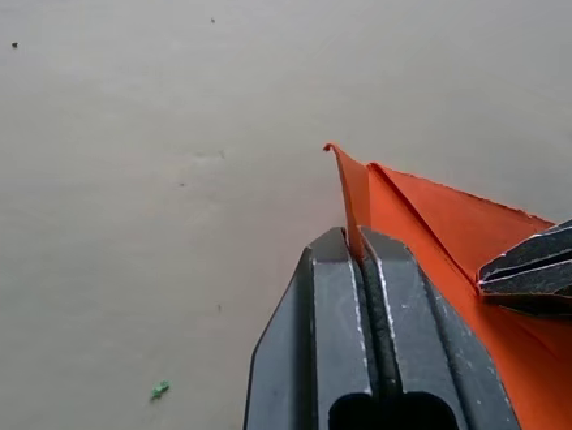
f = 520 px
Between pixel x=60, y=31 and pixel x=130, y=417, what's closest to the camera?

pixel x=130, y=417

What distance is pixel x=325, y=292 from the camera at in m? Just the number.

0.071

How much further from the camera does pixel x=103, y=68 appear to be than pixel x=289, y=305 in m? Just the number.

0.062

